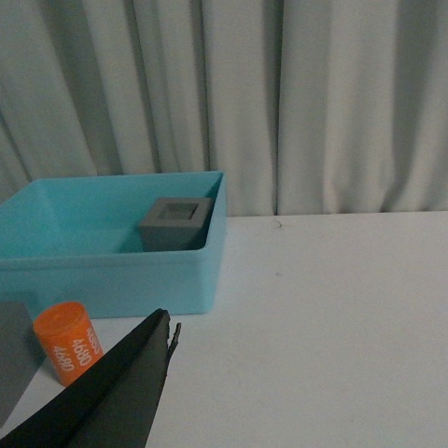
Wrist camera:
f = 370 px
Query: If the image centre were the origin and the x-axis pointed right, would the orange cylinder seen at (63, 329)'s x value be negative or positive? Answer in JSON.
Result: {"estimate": "negative"}
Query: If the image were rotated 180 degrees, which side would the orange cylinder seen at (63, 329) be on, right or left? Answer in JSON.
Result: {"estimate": "right"}
